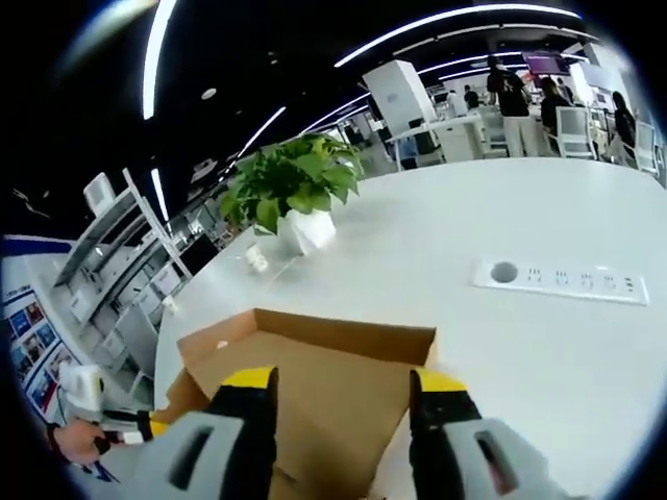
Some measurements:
**Question:** Need depth of the surface at column 484, row 364 from the camera.
**Answer:** 16.7 centimetres.

**Question:** Give the depth of the surface at column 181, row 285 relative to the camera.
**Answer:** 166.9 centimetres.

**Question:** If you measured straight from the surface at column 427, row 159 to the surface at column 449, row 280 with a ruler, what would you get?
**Answer:** 394.2 centimetres.

**Question:** Which is nearest the camera out of the surface at column 427, row 159 and the surface at column 368, row 236?
**Answer:** The surface at column 368, row 236.

**Question:** Judging by depth only, is the surface at column 449, row 280 nearer to the viewer than the surface at column 502, row 138? True or false?
**Answer:** True.

**Question:** What's the camera depth reading for the surface at column 464, row 333?
**Answer:** 20.7 centimetres.

